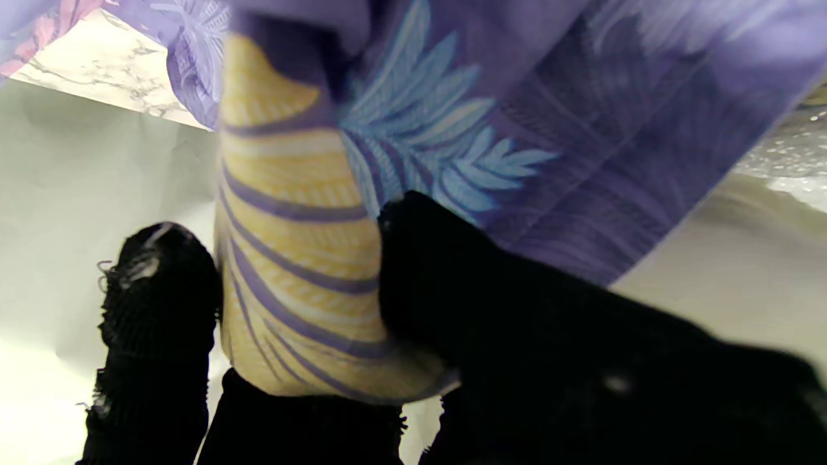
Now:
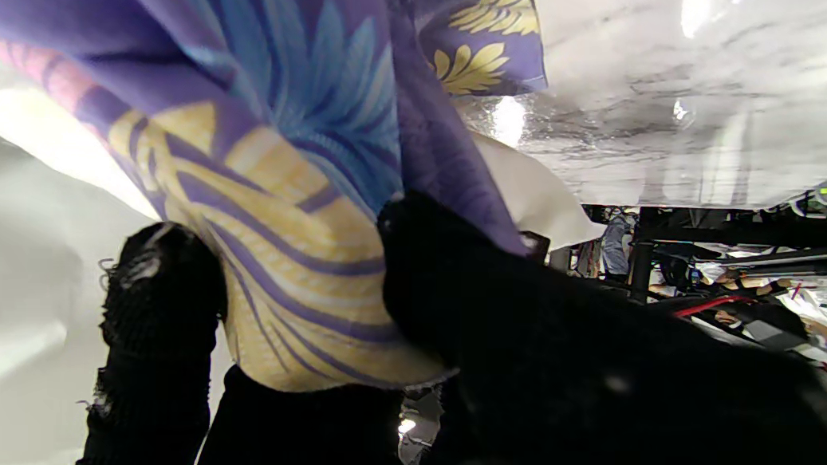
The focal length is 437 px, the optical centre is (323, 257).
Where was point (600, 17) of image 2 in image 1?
out of view
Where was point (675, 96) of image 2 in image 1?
out of view
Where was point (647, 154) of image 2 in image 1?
out of view
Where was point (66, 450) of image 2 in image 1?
out of view
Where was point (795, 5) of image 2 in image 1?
out of view
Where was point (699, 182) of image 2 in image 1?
out of view
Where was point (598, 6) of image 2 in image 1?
out of view
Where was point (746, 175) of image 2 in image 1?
out of view
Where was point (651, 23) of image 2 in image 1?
out of view
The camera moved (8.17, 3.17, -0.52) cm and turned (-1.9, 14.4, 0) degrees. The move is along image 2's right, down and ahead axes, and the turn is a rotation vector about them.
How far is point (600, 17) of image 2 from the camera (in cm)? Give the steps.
Match in image 1: out of view, so can't triangulate
Estimated depth ≈ 23.7 cm
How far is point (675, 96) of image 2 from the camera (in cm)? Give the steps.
Match in image 1: out of view, so can't triangulate
Estimated depth ≈ 32.4 cm
